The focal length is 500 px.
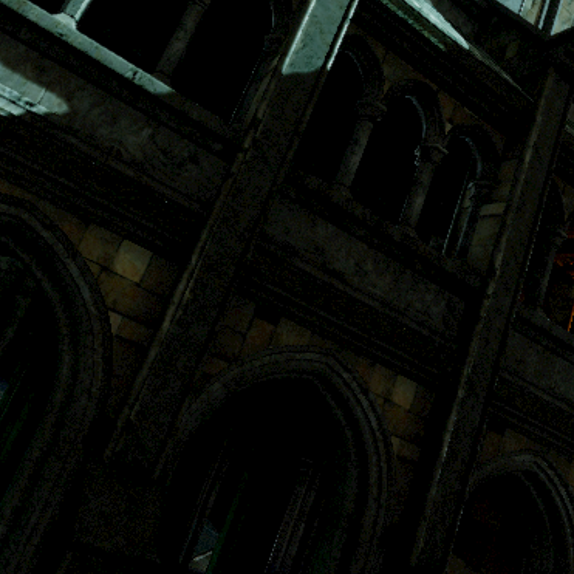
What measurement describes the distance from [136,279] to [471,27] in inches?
272

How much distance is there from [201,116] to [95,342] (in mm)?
2152

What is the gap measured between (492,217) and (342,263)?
2179 mm

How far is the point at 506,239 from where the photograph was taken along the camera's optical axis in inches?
235

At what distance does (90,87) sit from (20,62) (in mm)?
572

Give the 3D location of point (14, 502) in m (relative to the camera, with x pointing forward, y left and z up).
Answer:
(3.99, 2.21, -1.70)

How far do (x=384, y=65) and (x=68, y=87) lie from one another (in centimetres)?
352

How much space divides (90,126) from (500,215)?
15.4ft

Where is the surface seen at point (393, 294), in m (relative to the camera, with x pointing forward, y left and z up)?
(5.50, -1.08, -0.03)

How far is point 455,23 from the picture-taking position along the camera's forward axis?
7664 millimetres

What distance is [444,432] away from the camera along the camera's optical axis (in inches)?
218

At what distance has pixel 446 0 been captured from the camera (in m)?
7.56

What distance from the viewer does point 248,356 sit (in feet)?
15.4

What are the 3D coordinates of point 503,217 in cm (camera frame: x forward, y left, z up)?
(597, -241, 85)

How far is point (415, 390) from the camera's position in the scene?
5701mm

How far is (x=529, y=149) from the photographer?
6091 mm

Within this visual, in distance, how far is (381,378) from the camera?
5.47m

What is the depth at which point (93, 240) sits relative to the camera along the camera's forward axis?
12.9 ft
